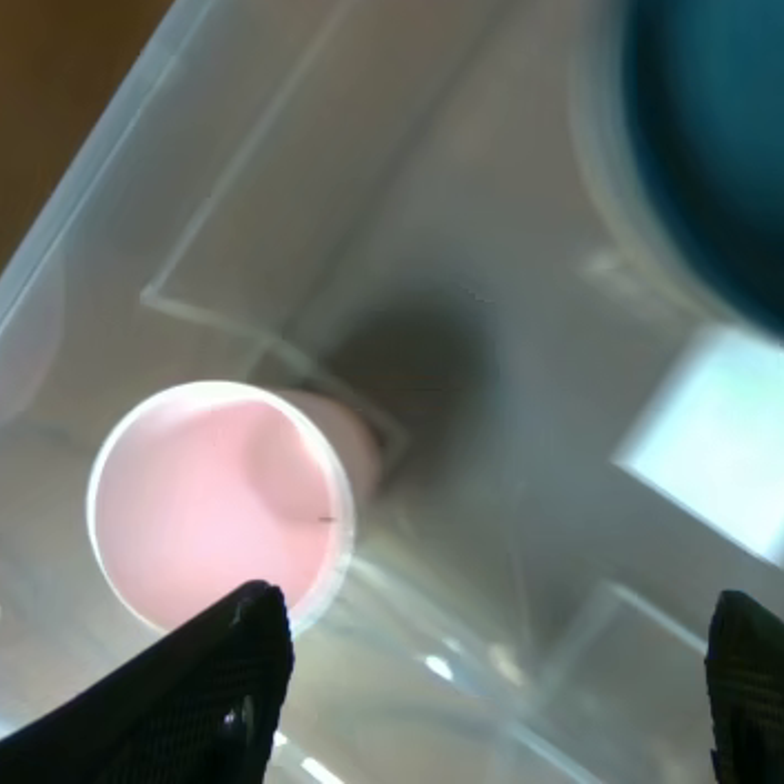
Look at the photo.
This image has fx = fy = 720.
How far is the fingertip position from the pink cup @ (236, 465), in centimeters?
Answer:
21.1cm.
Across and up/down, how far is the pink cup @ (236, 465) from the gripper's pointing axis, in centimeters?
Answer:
10.0cm to the left, 7.6cm down.
